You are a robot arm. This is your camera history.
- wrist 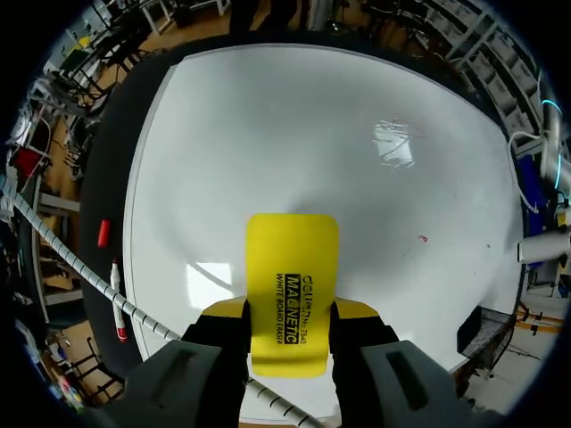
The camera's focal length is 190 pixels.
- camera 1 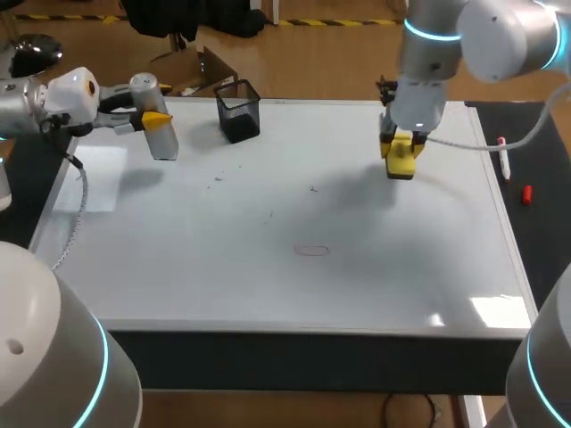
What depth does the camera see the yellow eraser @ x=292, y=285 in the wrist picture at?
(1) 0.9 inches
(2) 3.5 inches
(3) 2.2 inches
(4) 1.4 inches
(2) 3.5 inches
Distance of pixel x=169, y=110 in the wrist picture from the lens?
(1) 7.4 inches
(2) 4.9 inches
(1) 7.4 inches
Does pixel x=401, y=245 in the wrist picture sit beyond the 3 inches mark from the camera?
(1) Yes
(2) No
(1) Yes
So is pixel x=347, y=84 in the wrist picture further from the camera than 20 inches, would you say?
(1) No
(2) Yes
(1) No
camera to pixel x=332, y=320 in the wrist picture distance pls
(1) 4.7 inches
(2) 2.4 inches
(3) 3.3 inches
(3) 3.3 inches
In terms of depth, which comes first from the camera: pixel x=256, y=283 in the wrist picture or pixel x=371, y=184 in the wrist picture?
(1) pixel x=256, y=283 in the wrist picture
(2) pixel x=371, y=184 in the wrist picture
(1) pixel x=256, y=283 in the wrist picture
